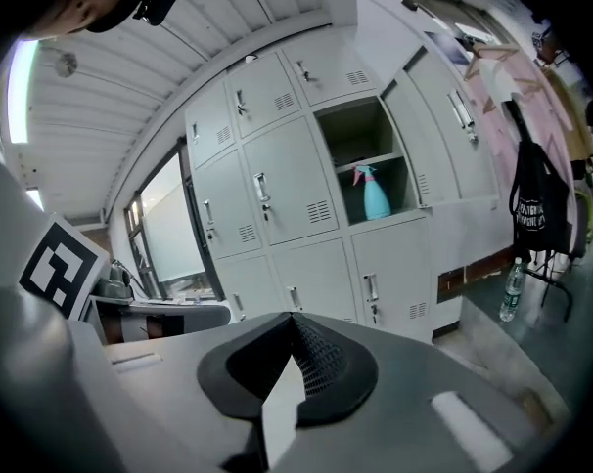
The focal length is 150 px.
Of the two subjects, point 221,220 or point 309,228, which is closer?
point 309,228

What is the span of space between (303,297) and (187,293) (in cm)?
219.1

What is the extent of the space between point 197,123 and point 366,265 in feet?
3.237

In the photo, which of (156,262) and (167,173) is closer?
(167,173)

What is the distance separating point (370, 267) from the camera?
1.491 feet

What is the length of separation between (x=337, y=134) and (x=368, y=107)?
212 millimetres

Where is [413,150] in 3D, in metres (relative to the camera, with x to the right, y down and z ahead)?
(0.356, -0.262, 0.344)

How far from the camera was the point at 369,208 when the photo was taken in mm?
455

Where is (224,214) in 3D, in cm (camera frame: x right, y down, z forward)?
(-29.7, -9.2, 57.0)

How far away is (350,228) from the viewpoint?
1.496 feet

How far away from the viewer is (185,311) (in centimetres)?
9.9

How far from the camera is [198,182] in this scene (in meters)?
0.585

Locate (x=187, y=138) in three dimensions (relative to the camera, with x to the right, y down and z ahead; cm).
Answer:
(-56.0, -51.1, 57.2)

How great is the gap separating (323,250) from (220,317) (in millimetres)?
394

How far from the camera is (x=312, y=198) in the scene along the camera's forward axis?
0.474 metres

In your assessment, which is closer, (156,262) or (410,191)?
(410,191)

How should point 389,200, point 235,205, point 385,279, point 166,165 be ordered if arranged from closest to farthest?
1. point 385,279
2. point 235,205
3. point 389,200
4. point 166,165

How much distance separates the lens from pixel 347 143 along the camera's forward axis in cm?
74.6

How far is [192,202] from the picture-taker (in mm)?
1439

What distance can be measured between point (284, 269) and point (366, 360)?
50.1cm

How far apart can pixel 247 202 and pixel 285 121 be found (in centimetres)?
33.2

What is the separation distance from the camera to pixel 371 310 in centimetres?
47.1

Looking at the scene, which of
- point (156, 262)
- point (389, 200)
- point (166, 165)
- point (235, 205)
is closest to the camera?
point (235, 205)
